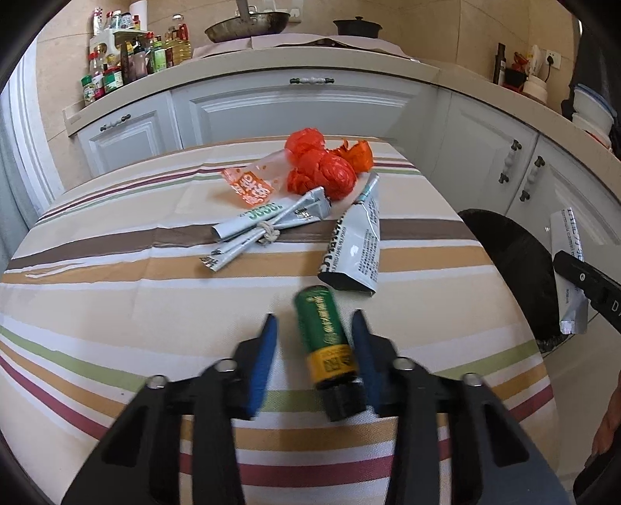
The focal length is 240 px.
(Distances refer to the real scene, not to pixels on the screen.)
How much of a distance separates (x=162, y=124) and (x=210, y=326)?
2.205 ft

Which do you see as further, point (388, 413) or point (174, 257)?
point (174, 257)

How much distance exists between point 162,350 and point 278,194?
0.17 metres

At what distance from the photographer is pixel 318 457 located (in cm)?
8.4

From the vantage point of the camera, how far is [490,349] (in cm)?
11.7

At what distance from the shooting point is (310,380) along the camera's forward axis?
4.42 inches

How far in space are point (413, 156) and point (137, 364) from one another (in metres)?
0.90

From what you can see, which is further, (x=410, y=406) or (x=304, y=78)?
(x=304, y=78)

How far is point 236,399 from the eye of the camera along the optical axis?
0.07 metres

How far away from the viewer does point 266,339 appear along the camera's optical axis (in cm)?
9.7

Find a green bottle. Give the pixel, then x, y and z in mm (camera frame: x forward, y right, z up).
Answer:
(324, 336), at (109, 5, -36)

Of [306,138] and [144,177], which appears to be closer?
[306,138]

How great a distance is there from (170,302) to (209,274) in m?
0.04

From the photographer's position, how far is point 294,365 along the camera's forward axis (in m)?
0.12

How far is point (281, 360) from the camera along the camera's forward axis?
0.12 meters

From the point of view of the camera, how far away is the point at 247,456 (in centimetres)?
8.2

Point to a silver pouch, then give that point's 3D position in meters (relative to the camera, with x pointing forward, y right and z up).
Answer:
[355,248], at (0.149, 0.026, 0.008)

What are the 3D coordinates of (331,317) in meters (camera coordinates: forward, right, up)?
(0.116, 0.009, -0.028)

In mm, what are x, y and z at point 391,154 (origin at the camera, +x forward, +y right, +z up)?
(317, 115, 158)
